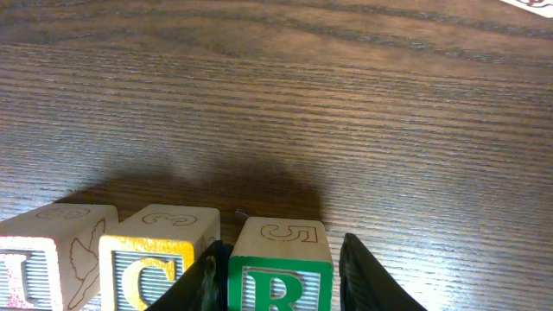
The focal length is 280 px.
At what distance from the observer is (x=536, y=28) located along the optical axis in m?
0.09

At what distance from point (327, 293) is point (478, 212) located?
0.07 meters

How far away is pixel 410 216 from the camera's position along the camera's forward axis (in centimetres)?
10.6

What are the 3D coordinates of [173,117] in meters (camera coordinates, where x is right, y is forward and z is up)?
(-0.040, 0.107, 0.015)

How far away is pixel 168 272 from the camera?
3.24 inches

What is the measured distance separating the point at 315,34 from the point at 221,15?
35mm

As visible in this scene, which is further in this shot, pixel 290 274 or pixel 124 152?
pixel 124 152

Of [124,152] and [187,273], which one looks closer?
[187,273]

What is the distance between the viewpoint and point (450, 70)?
0.321ft

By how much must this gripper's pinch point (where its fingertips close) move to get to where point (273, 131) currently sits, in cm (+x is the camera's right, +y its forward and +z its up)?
(0.0, 1.0, 4.3)

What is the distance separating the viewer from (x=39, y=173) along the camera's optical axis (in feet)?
0.38

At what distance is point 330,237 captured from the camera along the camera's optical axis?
0.360 feet

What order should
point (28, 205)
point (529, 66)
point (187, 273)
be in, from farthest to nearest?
point (28, 205) → point (529, 66) → point (187, 273)

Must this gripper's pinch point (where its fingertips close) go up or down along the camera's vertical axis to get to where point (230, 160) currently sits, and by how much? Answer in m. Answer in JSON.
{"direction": "up", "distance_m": 0.032}

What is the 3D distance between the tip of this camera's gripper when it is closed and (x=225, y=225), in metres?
0.03

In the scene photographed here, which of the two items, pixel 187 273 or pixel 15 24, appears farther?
pixel 15 24

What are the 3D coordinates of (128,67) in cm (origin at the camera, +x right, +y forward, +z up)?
(-5.6, 10.6, 3.4)

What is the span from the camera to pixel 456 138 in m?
0.10

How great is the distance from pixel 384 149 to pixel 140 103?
0.308ft

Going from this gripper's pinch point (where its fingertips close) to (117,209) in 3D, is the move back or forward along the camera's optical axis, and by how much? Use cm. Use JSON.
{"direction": "forward", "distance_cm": 1.9}

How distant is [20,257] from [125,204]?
3.5 cm

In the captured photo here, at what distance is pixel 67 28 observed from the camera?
0.10 m

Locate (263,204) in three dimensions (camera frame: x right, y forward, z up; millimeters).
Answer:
(-5, 110, -19)

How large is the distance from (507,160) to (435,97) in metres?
0.04

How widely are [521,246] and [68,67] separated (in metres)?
0.19

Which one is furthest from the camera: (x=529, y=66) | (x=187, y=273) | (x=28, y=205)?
(x=28, y=205)

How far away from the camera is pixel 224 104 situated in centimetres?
10.5
